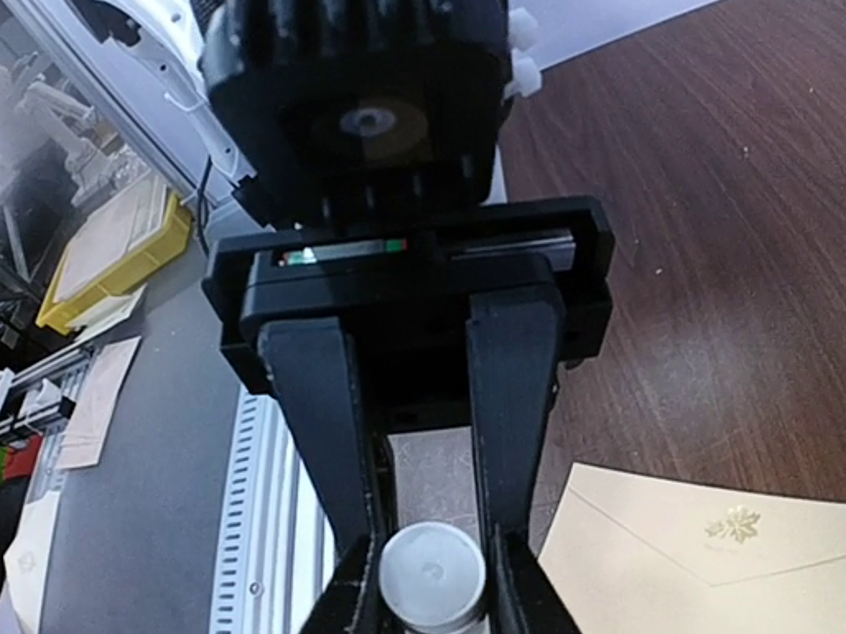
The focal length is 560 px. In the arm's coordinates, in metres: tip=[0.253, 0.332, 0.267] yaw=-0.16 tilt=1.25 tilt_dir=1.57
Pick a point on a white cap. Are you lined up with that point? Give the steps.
White cap: at (432, 567)
Where the gripper would land if lowered vertically: (437, 559)
Error right in the image: about 0.005 m
Error up in the image: about -0.005 m
Image right, in the arm's axes = (cos(yaw), sin(yaw)) = (cos(-0.16), sin(-0.16)) = (0.987, -0.159)
Image up, in the arm's axes = (-sin(yaw), cos(yaw)) = (0.159, 0.987)
Move = error right * image right + error up * image up = 0.005 * (0.987, -0.159) + (-0.005) * (0.159, 0.987) = (0.004, -0.006) m
Goal = tip + move = (0.253, 0.332) + (0.004, -0.006) = (0.257, 0.326) m
Distance to move = sqrt(0.004^2 + (-0.006)^2) = 0.007 m
Lined up (within 0.02 m)? 0.007 < 0.02, so yes
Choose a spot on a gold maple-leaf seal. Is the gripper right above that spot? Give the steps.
Gold maple-leaf seal: at (736, 527)
Where the gripper would land if lowered vertically: (437, 559)
Error right in the image: about 0.074 m
Error up in the image: about 0.052 m
Image right, in the arm's axes = (cos(yaw), sin(yaw)) = (cos(-0.16), sin(-0.16)) = (0.987, -0.159)
Image up, in the arm's axes = (-sin(yaw), cos(yaw)) = (0.159, 0.987)
Move = error right * image right + error up * image up = 0.074 * (0.987, -0.159) + 0.052 * (0.159, 0.987) = (0.081, 0.040) m
Goal = tip + move = (0.253, 0.332) + (0.081, 0.040) = (0.334, 0.372) m
Distance to move = sqrt(0.081^2 + 0.040^2) = 0.090 m
Lined up (within 0.02 m)? 0.090 >= 0.02, so no
